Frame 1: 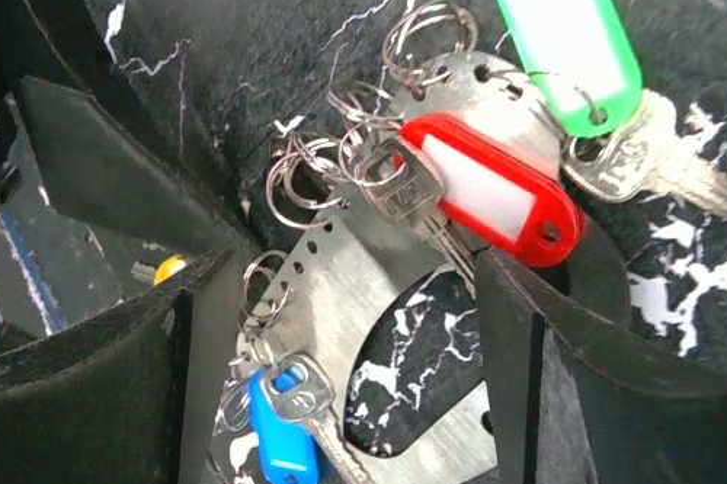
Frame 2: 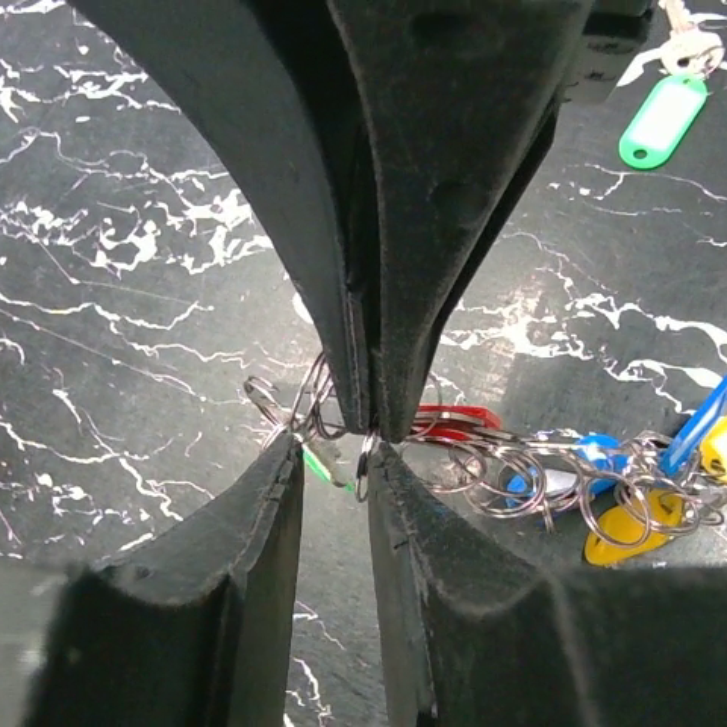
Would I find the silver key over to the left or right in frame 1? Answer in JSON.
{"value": "right"}

